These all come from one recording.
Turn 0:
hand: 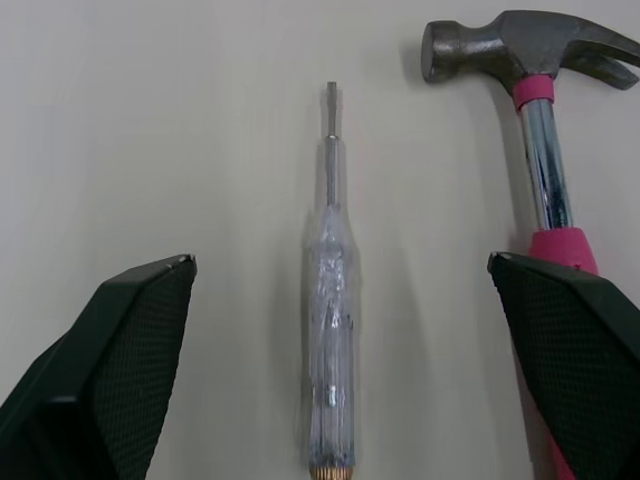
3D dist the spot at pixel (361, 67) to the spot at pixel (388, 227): 0.060 m.
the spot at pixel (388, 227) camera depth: 0.143 m.
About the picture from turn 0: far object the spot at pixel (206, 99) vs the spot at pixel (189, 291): The spot at pixel (206, 99).
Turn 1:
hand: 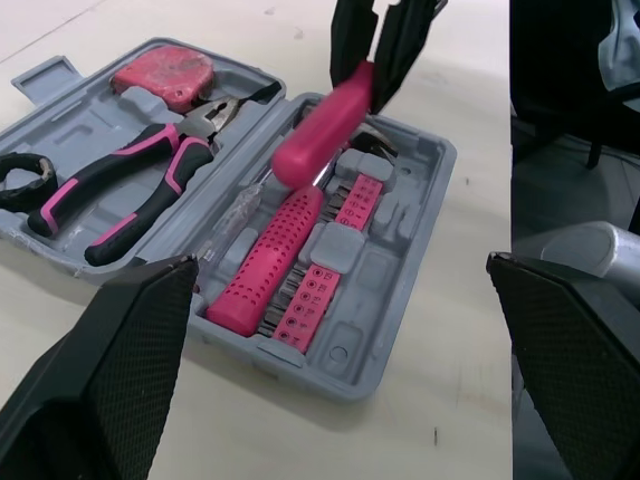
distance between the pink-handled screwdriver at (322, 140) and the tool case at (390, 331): 0.090 m.
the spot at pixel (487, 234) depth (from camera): 0.267 m.
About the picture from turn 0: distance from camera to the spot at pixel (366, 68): 0.157 m.
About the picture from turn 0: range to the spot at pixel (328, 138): 0.151 m.
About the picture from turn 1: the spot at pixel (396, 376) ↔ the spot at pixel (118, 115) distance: 0.232 m.
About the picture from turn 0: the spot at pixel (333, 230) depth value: 0.142 m.
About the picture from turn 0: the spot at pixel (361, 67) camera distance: 0.157 m.
